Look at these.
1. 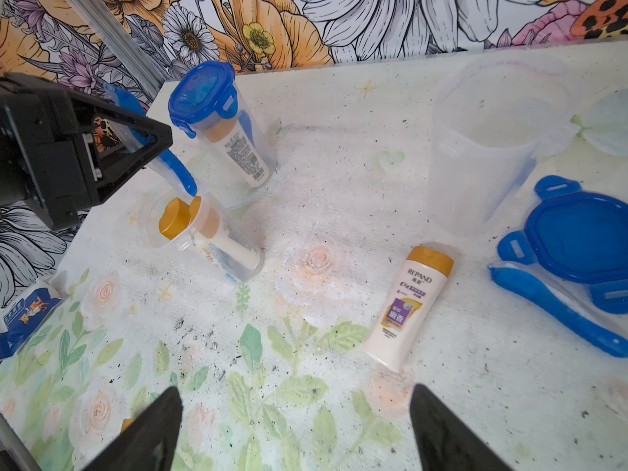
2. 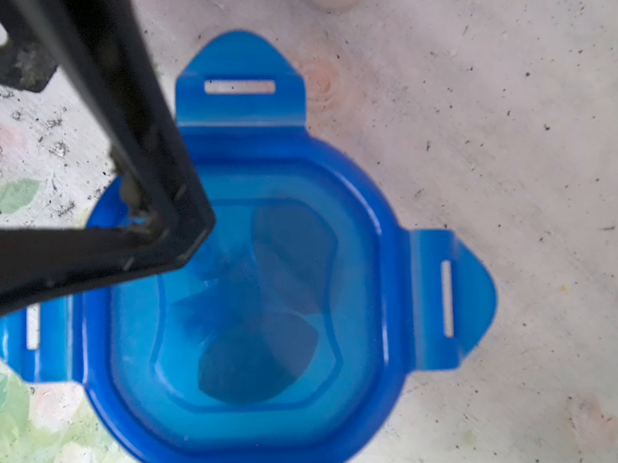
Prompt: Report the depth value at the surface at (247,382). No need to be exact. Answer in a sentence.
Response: In this image, the depth of the surface at (247,382) is roughly 8 centimeters.

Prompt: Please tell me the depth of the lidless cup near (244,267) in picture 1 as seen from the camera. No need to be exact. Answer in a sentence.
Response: The picture puts the lidless cup near (244,267) in picture 1 at a depth of 34 centimeters.

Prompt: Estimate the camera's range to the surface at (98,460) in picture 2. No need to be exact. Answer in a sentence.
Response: The distance from the camera to the surface at (98,460) in picture 2 is 19 centimeters.

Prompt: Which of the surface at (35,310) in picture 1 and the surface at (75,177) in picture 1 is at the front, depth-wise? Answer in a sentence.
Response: Between the surface at (75,177) in picture 1 and the surface at (35,310) in picture 1, the nearer to the camera turns out to be the surface at (75,177) in picture 1.

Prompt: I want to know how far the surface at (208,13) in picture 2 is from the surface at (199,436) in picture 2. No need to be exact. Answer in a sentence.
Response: The distance separating the surface at (208,13) in picture 2 and the surface at (199,436) in picture 2 is roughly 25 centimeters.

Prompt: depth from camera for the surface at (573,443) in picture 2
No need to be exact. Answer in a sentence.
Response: The surface at (573,443) in picture 2 appears at a camera distance of 26 centimeters.

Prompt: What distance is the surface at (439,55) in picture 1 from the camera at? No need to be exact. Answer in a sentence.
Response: The camera is separated from the surface at (439,55) in picture 1 by 41 centimeters.

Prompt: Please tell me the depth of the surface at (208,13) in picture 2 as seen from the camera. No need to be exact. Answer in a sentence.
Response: The scene depth at the surface at (208,13) in picture 2 is 25 centimeters.

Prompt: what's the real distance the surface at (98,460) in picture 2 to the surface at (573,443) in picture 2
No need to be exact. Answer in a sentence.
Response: A straight line from the surface at (98,460) in picture 2 to the surface at (573,443) in picture 2 would be 31 centimeters long.

